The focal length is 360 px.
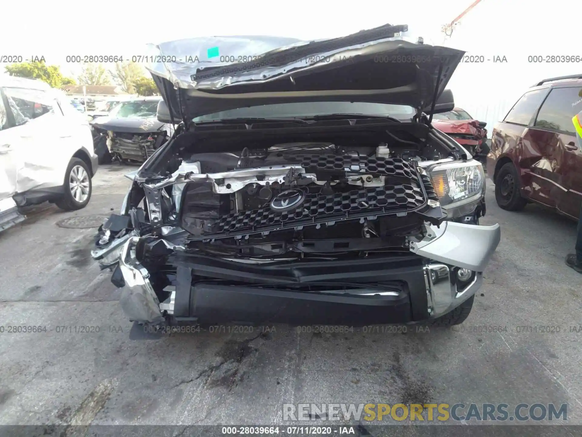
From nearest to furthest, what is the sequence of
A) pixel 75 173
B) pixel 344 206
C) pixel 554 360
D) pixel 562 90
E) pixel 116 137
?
pixel 344 206 → pixel 554 360 → pixel 562 90 → pixel 75 173 → pixel 116 137

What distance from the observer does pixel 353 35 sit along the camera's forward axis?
2061mm

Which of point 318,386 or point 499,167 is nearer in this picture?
point 318,386

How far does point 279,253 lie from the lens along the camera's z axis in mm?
2127

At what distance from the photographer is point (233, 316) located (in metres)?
1.99

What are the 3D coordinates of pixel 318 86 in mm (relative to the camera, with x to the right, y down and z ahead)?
(211, -1024, 2814)

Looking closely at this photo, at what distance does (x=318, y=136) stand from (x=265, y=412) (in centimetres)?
201

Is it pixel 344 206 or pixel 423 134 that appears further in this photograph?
pixel 423 134

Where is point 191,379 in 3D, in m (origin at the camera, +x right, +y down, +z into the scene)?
(-0.61, 1.00, 2.24)

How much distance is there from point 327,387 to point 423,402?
543mm

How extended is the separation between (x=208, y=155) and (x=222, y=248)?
997 millimetres

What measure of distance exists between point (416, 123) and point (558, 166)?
8.50ft

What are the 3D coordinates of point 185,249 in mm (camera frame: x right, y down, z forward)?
(-624, 183, 2131)

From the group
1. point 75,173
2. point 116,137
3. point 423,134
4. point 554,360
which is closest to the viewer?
point 554,360

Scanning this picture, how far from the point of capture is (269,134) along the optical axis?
290 cm

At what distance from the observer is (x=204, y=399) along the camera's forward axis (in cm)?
209

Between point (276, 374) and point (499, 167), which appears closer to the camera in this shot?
point (276, 374)

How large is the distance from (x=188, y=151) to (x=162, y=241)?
1120 millimetres

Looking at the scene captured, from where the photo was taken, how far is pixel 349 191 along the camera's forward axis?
6.97 feet

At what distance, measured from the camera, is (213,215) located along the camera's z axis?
94.8 inches

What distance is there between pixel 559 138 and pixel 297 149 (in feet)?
11.5

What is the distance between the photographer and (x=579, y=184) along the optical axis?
3.91 m

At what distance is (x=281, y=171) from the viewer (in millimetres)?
2084
